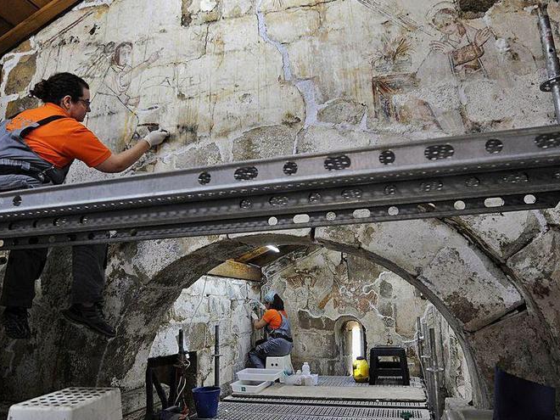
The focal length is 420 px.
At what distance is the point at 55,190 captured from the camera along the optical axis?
4.04ft

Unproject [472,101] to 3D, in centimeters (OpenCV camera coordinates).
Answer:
(81, -46, 173)

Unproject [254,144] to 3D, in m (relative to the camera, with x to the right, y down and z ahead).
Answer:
(-0.12, -0.31, 2.00)

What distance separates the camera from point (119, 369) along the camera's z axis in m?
2.09

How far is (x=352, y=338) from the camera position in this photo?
7.31 meters

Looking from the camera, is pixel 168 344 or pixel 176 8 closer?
pixel 176 8

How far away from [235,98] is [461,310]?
141 cm

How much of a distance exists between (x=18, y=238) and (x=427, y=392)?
3.41 m

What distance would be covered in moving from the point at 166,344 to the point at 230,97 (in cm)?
297

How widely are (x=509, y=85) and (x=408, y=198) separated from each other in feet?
3.38

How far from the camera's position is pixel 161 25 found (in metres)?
2.36

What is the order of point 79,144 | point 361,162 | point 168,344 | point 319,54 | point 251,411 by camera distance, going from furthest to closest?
point 168,344 → point 251,411 → point 319,54 → point 79,144 → point 361,162

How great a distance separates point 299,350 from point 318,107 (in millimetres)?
5783

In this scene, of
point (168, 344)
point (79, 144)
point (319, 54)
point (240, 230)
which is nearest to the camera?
point (240, 230)

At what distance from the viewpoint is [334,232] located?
1.78 m

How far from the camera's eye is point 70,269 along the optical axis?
216 centimetres

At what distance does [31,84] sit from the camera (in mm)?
2527

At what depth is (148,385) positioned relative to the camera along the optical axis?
2159mm

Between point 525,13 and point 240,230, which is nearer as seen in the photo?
point 240,230

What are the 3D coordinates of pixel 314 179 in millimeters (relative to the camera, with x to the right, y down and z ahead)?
(82, -72, 987)

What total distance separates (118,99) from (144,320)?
119 centimetres

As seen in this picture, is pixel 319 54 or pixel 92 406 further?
pixel 319 54

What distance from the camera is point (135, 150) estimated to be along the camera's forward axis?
175 cm
